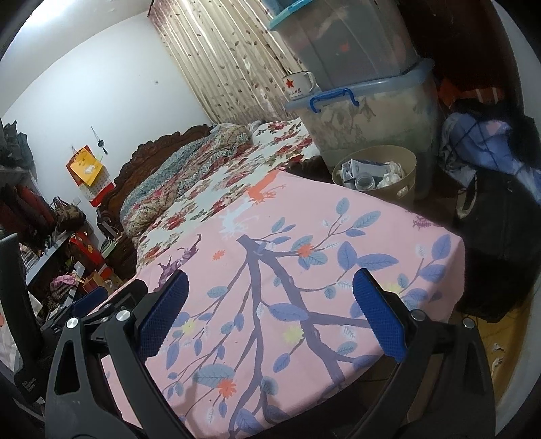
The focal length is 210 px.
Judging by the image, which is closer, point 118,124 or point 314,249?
point 314,249

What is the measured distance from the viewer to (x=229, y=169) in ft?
4.493

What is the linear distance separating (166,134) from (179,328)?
2.447 metres

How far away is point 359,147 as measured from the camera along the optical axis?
557 millimetres

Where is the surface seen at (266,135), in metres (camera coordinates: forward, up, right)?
(1.514, 0.625, -0.023)

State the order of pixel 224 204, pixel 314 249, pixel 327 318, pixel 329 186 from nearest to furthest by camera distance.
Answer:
pixel 327 318
pixel 314 249
pixel 329 186
pixel 224 204

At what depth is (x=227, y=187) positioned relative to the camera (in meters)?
1.062

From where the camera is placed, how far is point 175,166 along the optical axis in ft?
6.391

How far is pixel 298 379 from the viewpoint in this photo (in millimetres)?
166

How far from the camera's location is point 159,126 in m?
2.072

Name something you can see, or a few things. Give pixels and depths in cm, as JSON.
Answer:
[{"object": "milk carton", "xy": [363, 167], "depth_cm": 41.4}]

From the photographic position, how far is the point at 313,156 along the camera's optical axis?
82.0 cm

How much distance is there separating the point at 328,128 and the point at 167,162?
2023 mm

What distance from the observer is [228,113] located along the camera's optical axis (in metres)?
2.050

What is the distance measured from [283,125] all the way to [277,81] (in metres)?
0.356

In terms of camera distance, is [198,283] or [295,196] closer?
[198,283]

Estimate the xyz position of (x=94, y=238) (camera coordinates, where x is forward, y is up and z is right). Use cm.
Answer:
(176.7, -24.0, -202.8)

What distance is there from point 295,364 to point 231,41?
1958mm
